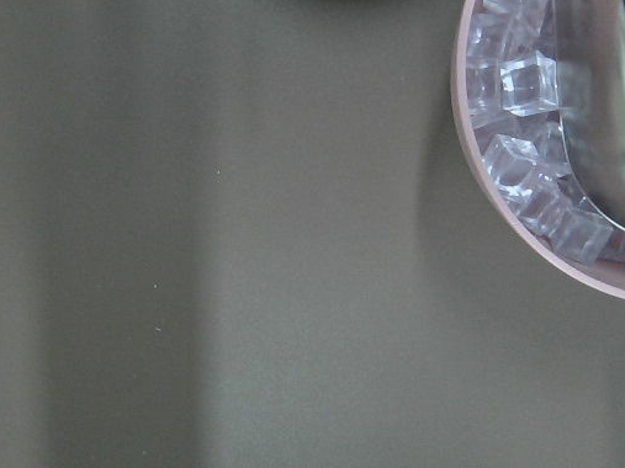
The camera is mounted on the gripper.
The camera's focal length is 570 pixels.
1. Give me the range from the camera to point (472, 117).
about 26.6 centimetres
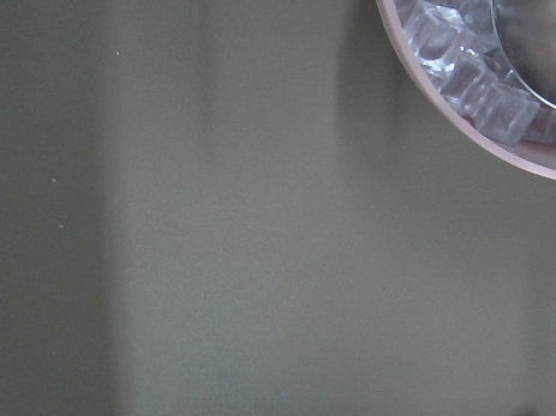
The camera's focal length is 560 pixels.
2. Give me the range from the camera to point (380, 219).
about 31.5 centimetres
